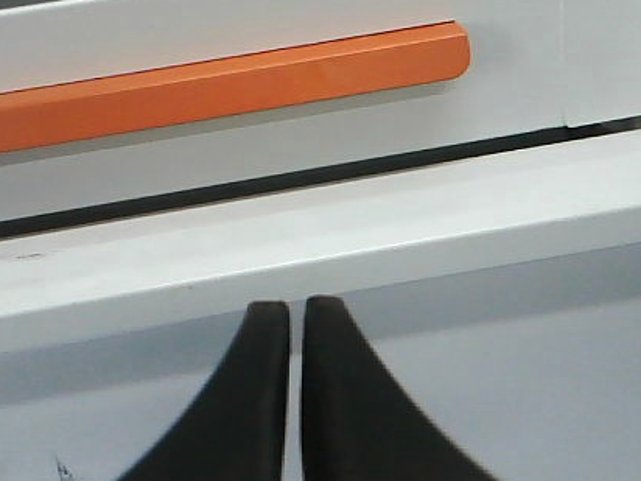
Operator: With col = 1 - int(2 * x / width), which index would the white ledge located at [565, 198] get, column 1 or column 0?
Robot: column 0
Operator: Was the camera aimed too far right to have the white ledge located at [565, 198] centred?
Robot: no
